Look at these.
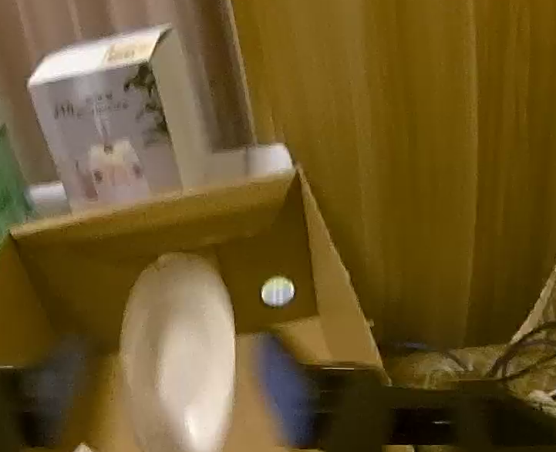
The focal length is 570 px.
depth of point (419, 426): 9 centimetres
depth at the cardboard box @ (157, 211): 38 centimetres
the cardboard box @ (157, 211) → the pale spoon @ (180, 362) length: 25 centimetres
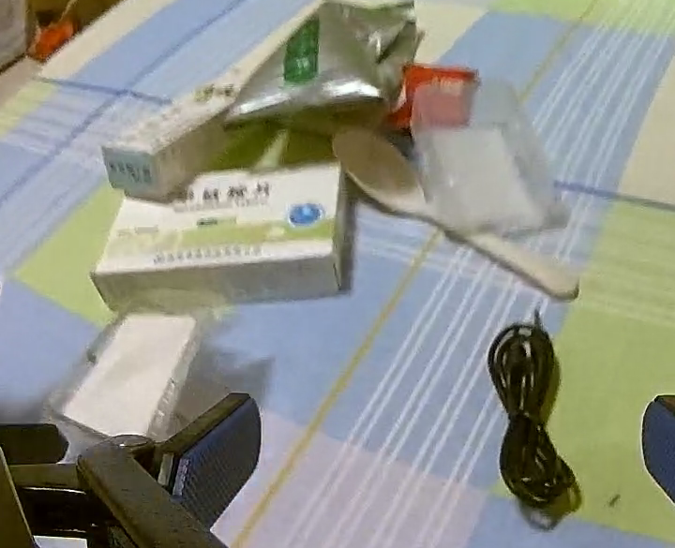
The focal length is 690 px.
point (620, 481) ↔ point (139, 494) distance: 20 centimetres
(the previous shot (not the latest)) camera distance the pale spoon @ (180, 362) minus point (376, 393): 5 centimetres
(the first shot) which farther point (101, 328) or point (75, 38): point (75, 38)
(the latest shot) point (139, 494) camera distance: 8 centimetres
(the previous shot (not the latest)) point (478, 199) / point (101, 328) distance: 59 centimetres
